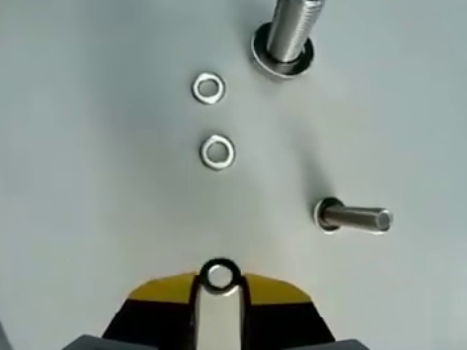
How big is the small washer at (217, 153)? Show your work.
True span ≈ 1.9 cm
Edge pixels: (217, 134), (217, 170)
Span in pixels = 170 − 134 = 36 px
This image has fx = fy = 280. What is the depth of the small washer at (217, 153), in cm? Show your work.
Depth = focal length × true span / span in pixels = 280 × 1.9 / 36 = 14.8 cm
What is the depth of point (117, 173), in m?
0.153
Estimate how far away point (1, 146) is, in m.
0.160
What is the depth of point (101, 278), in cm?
14.5
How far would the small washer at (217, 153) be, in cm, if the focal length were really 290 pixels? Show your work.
Depth = focal length × true span / span in pixels = 290 × 1.9 / 36 = 15.3 cm
